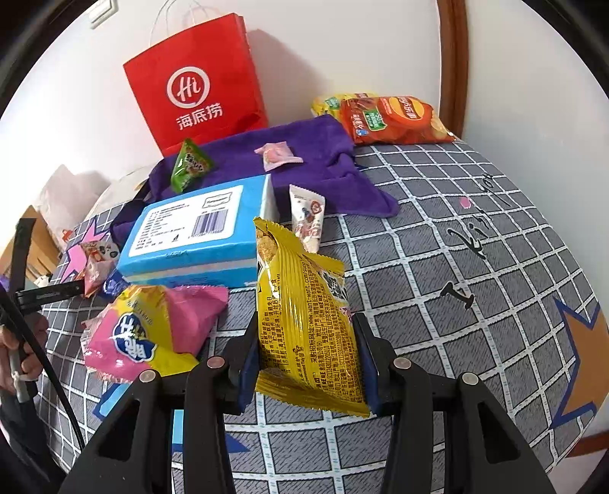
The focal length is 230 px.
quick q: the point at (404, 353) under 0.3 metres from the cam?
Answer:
yes
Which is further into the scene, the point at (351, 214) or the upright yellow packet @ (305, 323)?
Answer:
point at (351, 214)
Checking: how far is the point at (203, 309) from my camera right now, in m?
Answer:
0.173
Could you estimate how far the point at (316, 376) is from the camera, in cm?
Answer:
8.2
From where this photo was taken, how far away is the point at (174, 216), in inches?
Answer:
7.5
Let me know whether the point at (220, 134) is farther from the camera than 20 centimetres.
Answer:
yes
